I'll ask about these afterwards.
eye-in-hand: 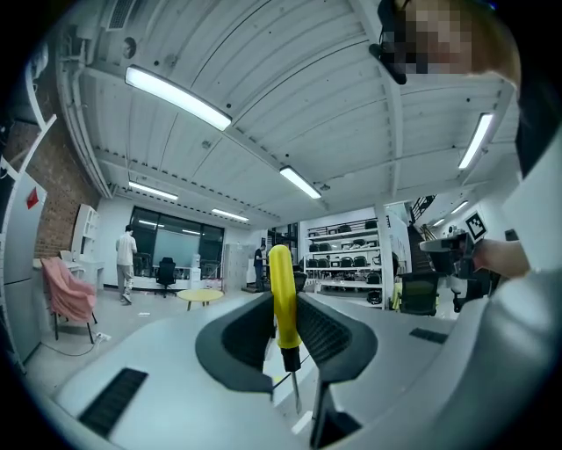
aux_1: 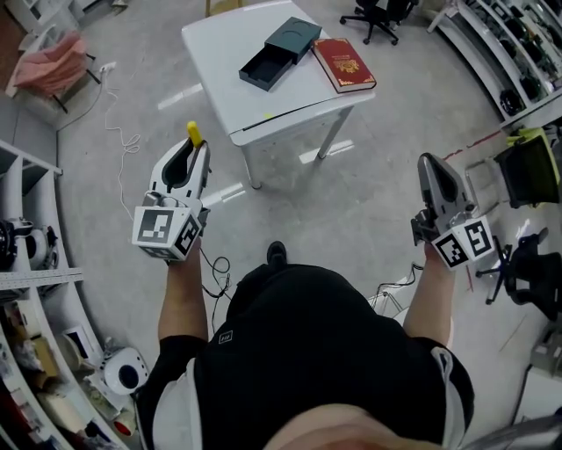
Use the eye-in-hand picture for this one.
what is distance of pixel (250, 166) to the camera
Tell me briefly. The depth of pixel (250, 166) is 239cm.
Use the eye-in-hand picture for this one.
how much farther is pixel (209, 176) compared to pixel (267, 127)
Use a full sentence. The depth of pixel (209, 176) minus the depth of pixel (267, 127) comes out to 103cm.
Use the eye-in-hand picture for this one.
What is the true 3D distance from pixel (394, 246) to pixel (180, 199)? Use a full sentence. The segment joining pixel (394, 246) and pixel (180, 199) has a length of 982cm.
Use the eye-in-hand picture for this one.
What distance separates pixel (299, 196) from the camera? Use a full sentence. Relative to the camera, pixel (299, 196) sits at a depth of 356cm.
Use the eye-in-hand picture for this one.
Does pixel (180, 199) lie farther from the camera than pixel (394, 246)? no
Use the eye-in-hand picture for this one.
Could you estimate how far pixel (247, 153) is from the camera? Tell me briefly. Measured from the camera, pixel (247, 153) is 172cm away.
